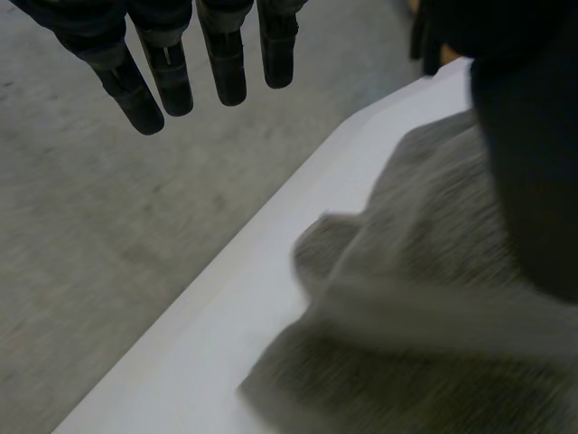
[request] How much distance lies between point <22, 351> and point <358, 44>, point to point?
A: 104.3 cm B: 168.2 cm
[reply] A: 104.3 cm
[request] Find the depth of point <322, 245>.
A: 27.6 cm B: 13.8 cm
[reply] A: 27.6 cm
[request] Which of point <200, 306> and point <307, 119> is at the greater distance from the camera?
A: point <200, 306> B: point <307, 119>
[reply] B: point <307, 119>
